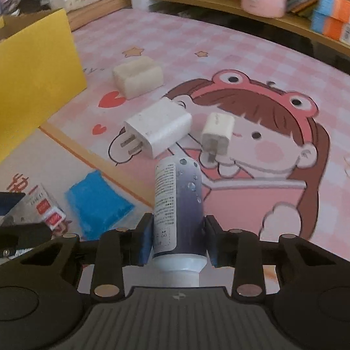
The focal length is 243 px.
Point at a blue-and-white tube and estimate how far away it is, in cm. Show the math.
Position in the image: (177, 206)
Endpoints: (153, 214), (204, 216)
Span in the image = √((204 - 153)² + (216 - 214)²) = 51 px
Real span ≈ 2.8 cm
Distance = focal length · real span / span in the image = 243 · 2.8 / 51 = 13.3 cm
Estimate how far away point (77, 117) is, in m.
0.272
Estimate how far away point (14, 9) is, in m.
0.629
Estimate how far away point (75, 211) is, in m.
0.185
